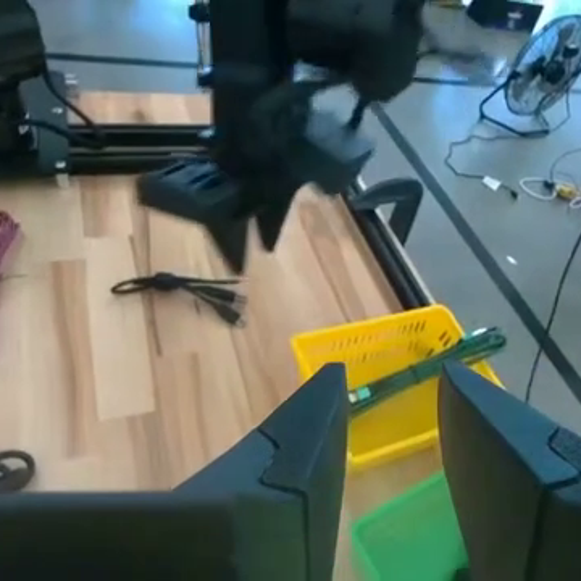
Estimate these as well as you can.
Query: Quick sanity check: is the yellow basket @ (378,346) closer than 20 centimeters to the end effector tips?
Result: No
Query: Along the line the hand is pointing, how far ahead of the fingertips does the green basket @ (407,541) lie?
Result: 18.6 centimeters
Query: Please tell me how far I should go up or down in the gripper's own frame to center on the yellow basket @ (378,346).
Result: Down 15.3 centimeters
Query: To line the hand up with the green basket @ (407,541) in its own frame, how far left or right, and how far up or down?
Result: Right 3.1 centimeters, down 23.7 centimeters
